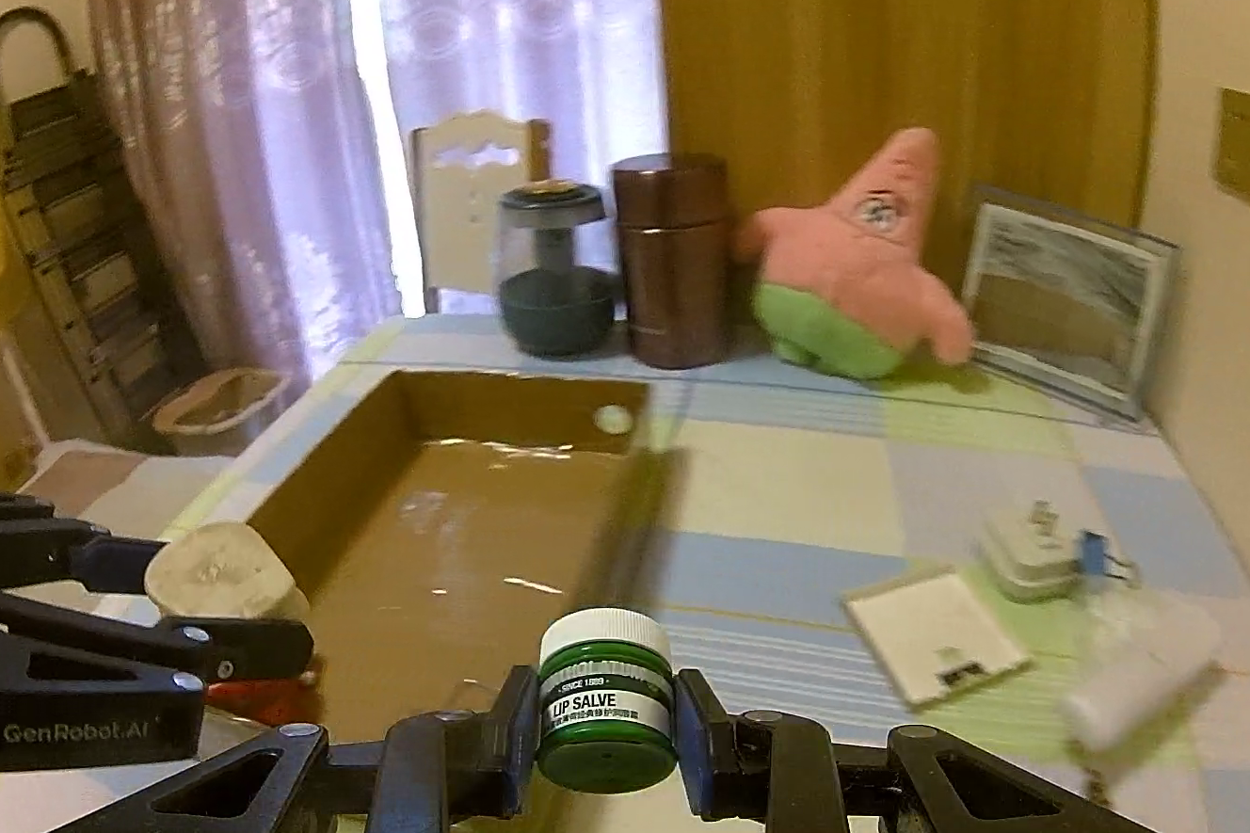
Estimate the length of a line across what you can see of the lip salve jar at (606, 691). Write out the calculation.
Actual size ≈ 3.6 cm
Opposite edges: (606, 608), (606, 792)
Apparent size = 792 - 608 = 184 px
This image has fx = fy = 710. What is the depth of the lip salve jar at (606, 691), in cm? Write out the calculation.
Distance from the camera = focal length · actual size / apparent size = 710 · 3.6 / 184 = 13.9 cm
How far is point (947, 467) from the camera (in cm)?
48.6
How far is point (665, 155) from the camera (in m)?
0.596
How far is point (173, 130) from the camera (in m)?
1.516
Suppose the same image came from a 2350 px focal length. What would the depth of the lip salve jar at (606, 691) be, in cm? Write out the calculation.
Distance from the camera = focal length · actual size / apparent size = 2350 · 3.6 / 184 = 46.0 cm
